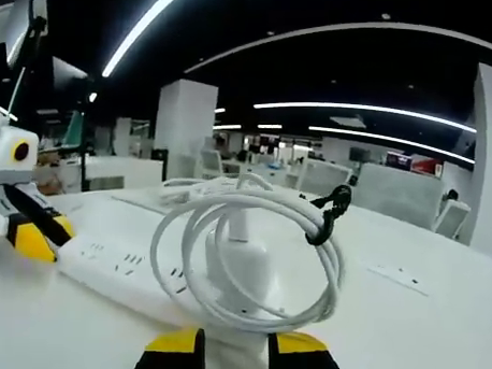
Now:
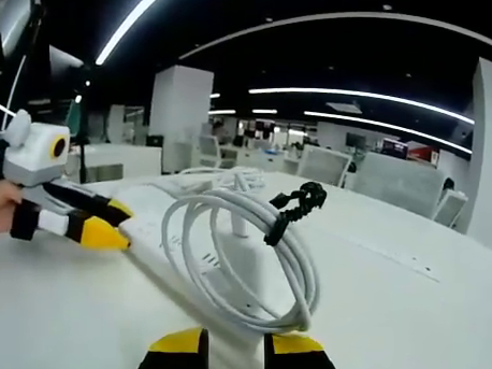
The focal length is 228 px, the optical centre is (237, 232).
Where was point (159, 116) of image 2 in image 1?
[164, 130]
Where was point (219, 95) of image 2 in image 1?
[224, 110]
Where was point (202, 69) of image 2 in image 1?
[207, 83]
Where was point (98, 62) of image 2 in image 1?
[104, 75]
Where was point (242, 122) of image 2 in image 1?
[247, 137]
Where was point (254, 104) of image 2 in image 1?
[259, 119]
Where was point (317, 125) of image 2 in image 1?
[322, 140]
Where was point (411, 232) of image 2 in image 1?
[408, 244]
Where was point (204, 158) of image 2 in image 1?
[206, 173]
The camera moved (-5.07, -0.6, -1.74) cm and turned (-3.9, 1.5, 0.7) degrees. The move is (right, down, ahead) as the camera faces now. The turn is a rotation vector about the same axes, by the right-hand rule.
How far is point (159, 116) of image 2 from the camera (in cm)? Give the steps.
In image 1: (164, 130)
Lens distortion: too large to triangulate
Depth ≈ 418.1 cm
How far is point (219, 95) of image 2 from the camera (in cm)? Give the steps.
In image 1: (224, 110)
Lens distortion: too large to triangulate
Depth ≈ 483.3 cm
